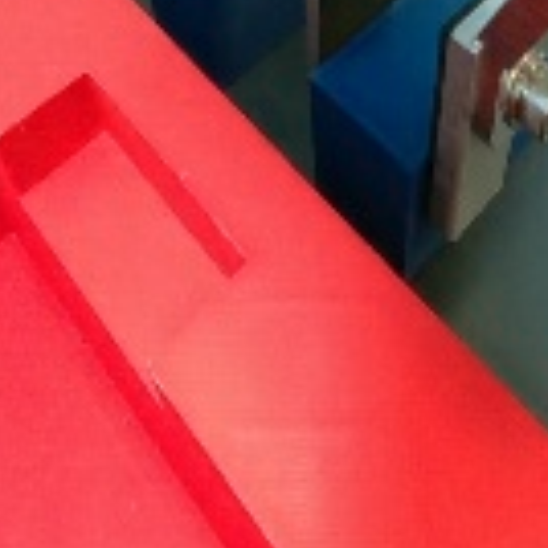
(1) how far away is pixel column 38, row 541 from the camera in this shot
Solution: 12.2 centimetres
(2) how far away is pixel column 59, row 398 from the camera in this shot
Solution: 13.5 centimetres
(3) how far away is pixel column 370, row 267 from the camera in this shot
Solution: 8.6 centimetres
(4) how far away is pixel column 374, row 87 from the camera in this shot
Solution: 13.5 centimetres
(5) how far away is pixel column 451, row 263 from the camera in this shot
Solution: 14.9 centimetres
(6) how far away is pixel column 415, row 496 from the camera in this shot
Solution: 7.2 centimetres
